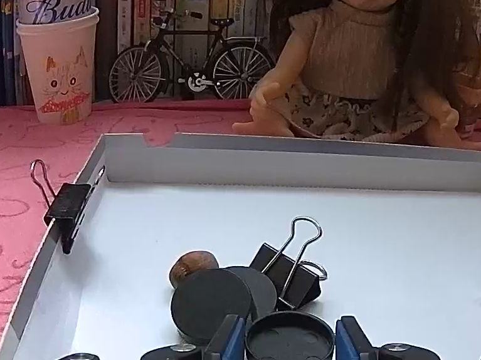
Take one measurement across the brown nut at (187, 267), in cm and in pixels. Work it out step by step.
Physical size: about 2.2 cm
Opposite edges: (169, 277), (212, 255)
Size in the image = sqrt((212 - 169)^2 + (277 - 255)^2) = 48 px
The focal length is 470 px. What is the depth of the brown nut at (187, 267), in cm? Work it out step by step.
Distance from the camera = focal length * physical size / size in the image = 470 * 2.2 / 48 = 21.5 cm
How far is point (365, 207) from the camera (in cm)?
30.3
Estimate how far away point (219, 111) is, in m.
0.441
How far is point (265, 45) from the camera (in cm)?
45.7
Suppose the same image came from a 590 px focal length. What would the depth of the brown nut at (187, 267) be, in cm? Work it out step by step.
Distance from the camera = focal length * physical size / size in the image = 590 * 2.2 / 48 = 27.0 cm
